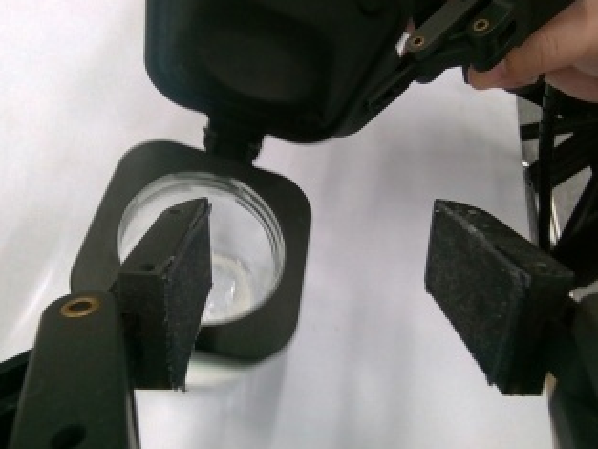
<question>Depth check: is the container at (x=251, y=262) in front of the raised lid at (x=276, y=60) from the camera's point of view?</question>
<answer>nope</answer>
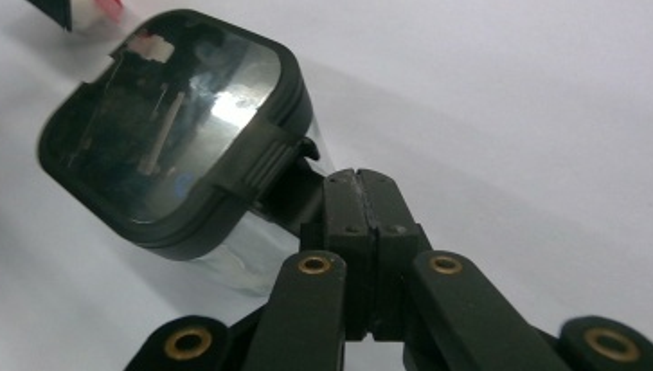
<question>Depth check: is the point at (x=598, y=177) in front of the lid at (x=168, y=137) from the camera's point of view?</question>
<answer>nope</answer>
